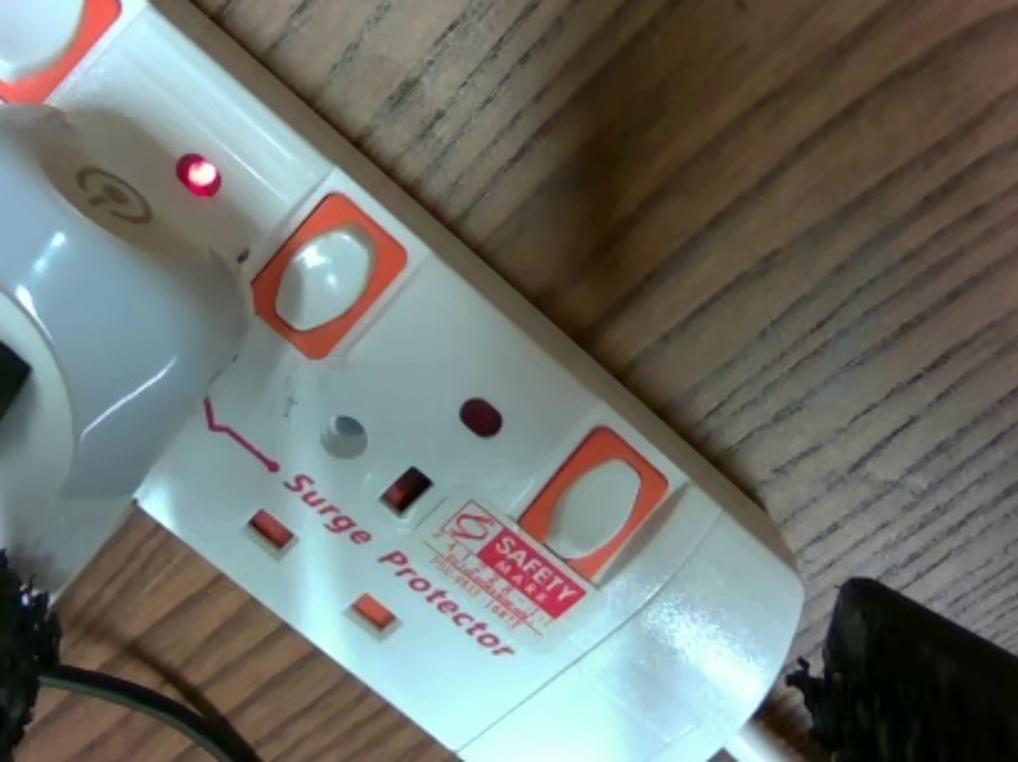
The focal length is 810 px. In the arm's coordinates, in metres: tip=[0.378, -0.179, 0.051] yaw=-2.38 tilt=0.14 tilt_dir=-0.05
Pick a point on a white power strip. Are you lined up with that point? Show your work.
White power strip: at (423, 477)
Going straight down, the gripper lands at: (459, 485)
Offset right in the picture ≈ -0.006 m
Offset up in the picture ≈ 0.001 m
Picture right, in the arm's axes = (cos(yaw), sin(yaw)) = (cos(-2.38), sin(-2.38)) = (-0.724, -0.690)
Picture up, in the arm's axes = (-sin(yaw), cos(yaw)) = (0.690, -0.724)
Move = offset right × picture right + offset up × picture up = -0.006 × (-0.724, -0.690) + 0.001 × (0.690, -0.724) = (0.005, 0.003) m
New position = tip + move = (0.378, -0.179) + (0.005, 0.003) = (0.383, -0.176) m
Distance to move = √(0.005² + 0.003²) = 0.006 m
Lined up (within 0.02 m)? 0.006 < 0.02, so yes
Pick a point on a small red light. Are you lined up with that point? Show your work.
Small red light: at (194, 172)
Going straight down, the gripper lands at: (459, 485)
Offset right in the picture ≈ -0.038 m
Offset up in the picture ≈ 0.047 m
Picture right, in the arm's axes = (cos(yaw), sin(yaw)) = (cos(-2.38), sin(-2.38)) = (-0.724, -0.690)
Picture up, in the arm's axes = (-sin(yaw), cos(yaw)) = (0.690, -0.724)
Move = offset right × picture right + offset up × picture up = -0.038 × (-0.724, -0.690) + 0.047 × (0.690, -0.724) = (0.060, -0.008) m
New position = tip + move = (0.378, -0.179) + (0.060, -0.008) = (0.438, -0.187) m
Distance to move = √(0.060² + (-0.008)²) = 0.061 m
Lined up (within 0.02 m)? 0.061 ≥ 0.02, so no
